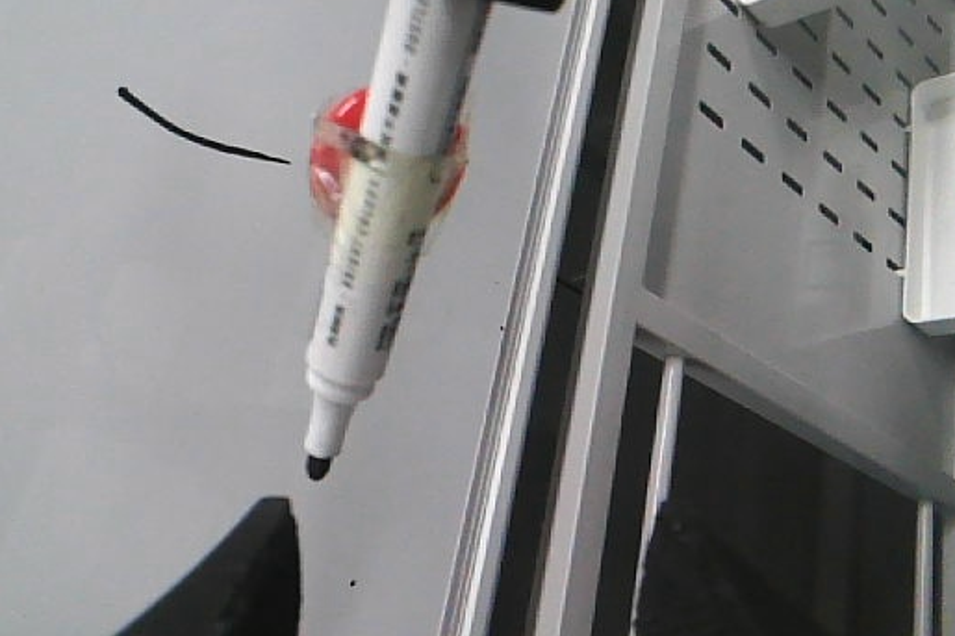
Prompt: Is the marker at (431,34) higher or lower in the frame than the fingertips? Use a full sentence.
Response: In the frame, the marker at (431,34) appears higher than the fingertips.

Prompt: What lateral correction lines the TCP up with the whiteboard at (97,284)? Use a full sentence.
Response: Taken left-right from the claw, the whiteboard is located 10.8 centimeters to the left.

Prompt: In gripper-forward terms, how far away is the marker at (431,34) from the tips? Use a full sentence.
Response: Along the tool axis, the marker at (431,34) sits beyond the tool tip by 3.7 centimeters.

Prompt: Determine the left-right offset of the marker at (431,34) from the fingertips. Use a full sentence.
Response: The lateral move that lines the hand up with the marker at (431,34) is 0.5 centimeters to the left.

